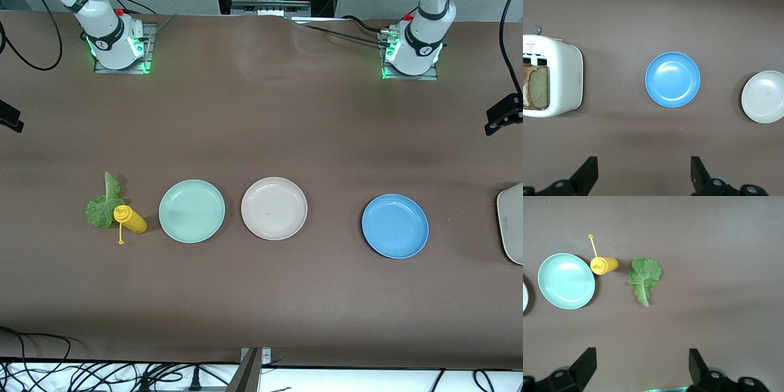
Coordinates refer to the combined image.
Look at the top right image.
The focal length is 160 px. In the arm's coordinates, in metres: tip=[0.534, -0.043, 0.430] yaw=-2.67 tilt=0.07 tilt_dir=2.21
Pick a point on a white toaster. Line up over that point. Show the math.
White toaster: at (566, 77)
Spot straight below the gripper: (650, 97)
Offset right in the image ≈ -0.243 m
Offset up in the image ≈ 0.082 m
Image right, in the arm's axes = (cos(yaw), sin(yaw)) = (cos(-2.67), sin(-2.67)) = (-0.891, -0.454)
Image up, in the arm's axes = (-sin(yaw), cos(yaw)) = (0.454, -0.891)
Move = offset right * image right + offset up * image up = -0.243 * (-0.891, -0.454) + 0.082 * (0.454, -0.891) = (0.254, 0.037) m
Target = tip + move = (0.534, -0.043) + (0.254, 0.037) = (0.788, -0.006) m
Length of the move = sqrt(0.254^2 + 0.037^2) = 0.257 m
Lined up before moving (within 0.02 m)? 0.257 >= 0.02, so no
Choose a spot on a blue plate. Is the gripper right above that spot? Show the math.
Blue plate: at (672, 79)
Spot straight below the gripper: (650, 97)
Offset right in the image ≈ 0.083 m
Offset up in the image ≈ 0.066 m
Image right, in the arm's axes = (cos(yaw), sin(yaw)) = (cos(-2.67), sin(-2.67)) = (-0.891, -0.454)
Image up, in the arm's axes = (-sin(yaw), cos(yaw)) = (0.454, -0.891)
Move = offset right * image right + offset up * image up = 0.083 * (-0.891, -0.454) + 0.066 * (0.454, -0.891) = (-0.044, -0.096) m
Target = tip + move = (0.534, -0.043) + (-0.044, -0.096) = (0.490, -0.139) m
Length of the move = sqrt((-0.044)^2 + (-0.096)^2) = 0.106 m
Lined up (within 0.02 m)? 0.106 >= 0.02, so no
